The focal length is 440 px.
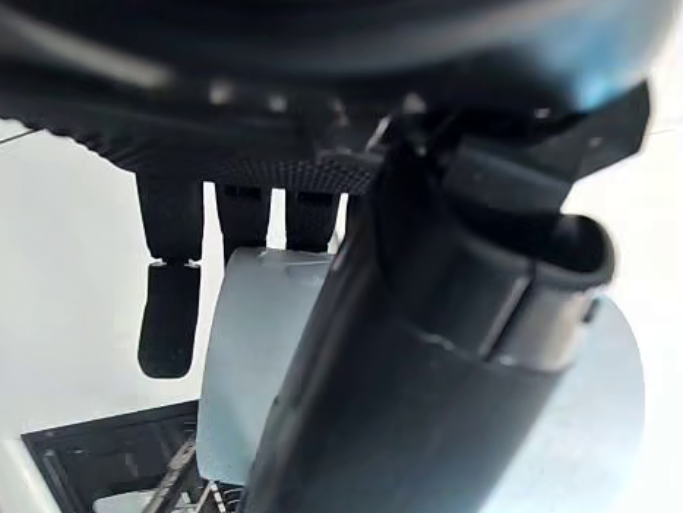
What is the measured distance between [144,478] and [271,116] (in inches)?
34.43

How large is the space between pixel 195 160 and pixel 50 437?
0.88 metres

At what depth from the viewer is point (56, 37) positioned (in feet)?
0.16

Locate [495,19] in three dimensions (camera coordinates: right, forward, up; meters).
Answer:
(0.015, 0.047, 0.023)

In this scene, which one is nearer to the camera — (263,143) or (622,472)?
(263,143)

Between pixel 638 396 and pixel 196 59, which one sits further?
pixel 638 396

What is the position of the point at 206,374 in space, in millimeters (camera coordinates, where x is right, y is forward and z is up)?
(-31, 97, -27)

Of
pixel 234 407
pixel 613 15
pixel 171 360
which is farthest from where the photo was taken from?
pixel 171 360

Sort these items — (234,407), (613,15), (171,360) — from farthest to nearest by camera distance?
(171,360) > (234,407) > (613,15)

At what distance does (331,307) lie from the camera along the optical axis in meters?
0.06

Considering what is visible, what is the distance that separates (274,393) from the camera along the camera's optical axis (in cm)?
9.6

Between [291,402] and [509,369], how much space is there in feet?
0.10

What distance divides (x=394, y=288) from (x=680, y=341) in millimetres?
987

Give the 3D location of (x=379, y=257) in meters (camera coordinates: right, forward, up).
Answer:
(0.005, 0.055, 0.000)

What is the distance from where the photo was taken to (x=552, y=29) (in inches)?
1.87

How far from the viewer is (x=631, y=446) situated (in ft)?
0.33

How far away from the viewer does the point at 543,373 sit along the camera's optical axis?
5.7 centimetres

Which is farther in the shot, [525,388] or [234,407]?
[234,407]

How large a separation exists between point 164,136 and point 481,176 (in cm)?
4.4

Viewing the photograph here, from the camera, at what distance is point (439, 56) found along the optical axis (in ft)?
0.16

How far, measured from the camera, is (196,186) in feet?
0.38

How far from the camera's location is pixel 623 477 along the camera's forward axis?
0.10 meters

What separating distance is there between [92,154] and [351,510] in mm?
715
